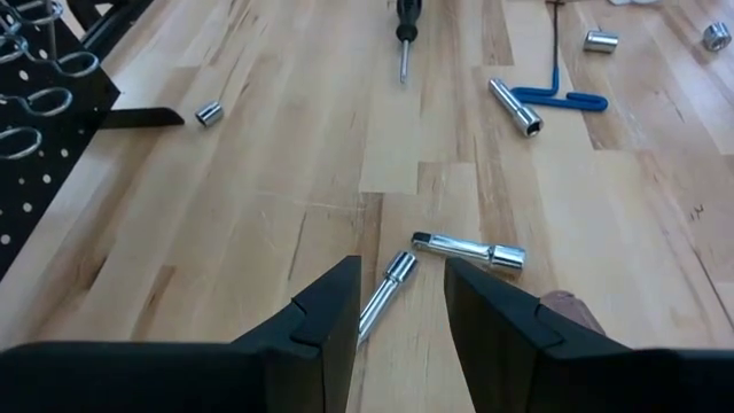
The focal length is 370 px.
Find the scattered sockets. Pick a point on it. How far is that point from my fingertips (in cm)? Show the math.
Where the fingertips would meet: at (405, 275), depth ≈ 11.0 cm
Scattered sockets: at (470, 249), depth ≈ 23.6 cm
Forward = object depth - fingertip depth = 23.6 - 11.0 = 12.6 cm
Right of the fingertips ≈ 5.4 cm
Down from the fingertips ≈ 0.6 cm
Straight-line distance = √(forward² + right² + down²) = √(12.6² + 5.4² + 0.6²) = 13.7 cm
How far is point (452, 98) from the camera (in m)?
0.333
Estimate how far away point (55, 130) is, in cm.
27.8
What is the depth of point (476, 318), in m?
0.082
